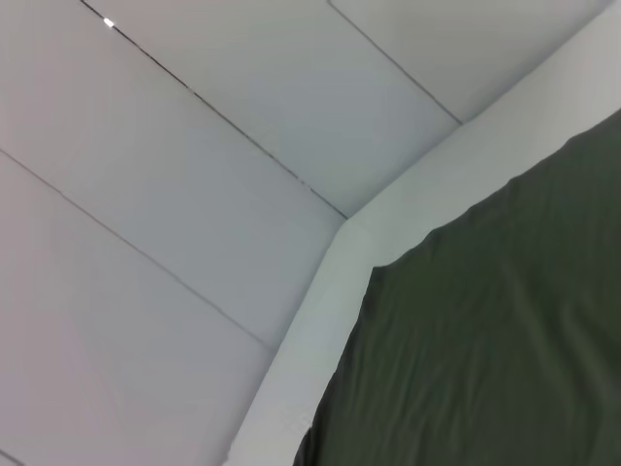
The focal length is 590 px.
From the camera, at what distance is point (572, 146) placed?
2.182 feet

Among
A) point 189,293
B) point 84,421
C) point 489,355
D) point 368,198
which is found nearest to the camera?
point 489,355

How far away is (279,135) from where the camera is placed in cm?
130.6

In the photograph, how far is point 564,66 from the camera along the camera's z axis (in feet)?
2.801

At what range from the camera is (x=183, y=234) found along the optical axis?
1.176 meters

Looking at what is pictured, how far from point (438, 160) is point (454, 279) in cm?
43.1

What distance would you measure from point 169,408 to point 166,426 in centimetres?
3.1

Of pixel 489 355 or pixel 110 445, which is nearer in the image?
pixel 489 355

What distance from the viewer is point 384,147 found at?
1.209 m

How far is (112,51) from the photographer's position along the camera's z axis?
4.161 ft

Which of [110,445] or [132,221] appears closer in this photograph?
[110,445]

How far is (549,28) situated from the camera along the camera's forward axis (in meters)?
0.921

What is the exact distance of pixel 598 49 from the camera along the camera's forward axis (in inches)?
31.04

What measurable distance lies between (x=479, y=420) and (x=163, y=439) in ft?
2.166

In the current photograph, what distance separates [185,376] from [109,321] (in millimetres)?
164

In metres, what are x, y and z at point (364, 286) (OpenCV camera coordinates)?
(0.079, 0.086, 0.963)

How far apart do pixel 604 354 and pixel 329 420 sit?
15.51 inches

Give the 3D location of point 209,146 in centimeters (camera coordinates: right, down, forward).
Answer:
(-23.6, -19.4, 129.5)

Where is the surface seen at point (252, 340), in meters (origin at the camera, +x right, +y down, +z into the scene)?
(-0.125, 0.208, 1.155)

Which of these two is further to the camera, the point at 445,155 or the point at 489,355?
the point at 445,155

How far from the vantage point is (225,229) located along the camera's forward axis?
1231 millimetres

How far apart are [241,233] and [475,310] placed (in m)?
0.724

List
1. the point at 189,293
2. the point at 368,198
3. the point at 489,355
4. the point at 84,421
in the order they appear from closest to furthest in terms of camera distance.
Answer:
the point at 489,355 < the point at 84,421 < the point at 189,293 < the point at 368,198
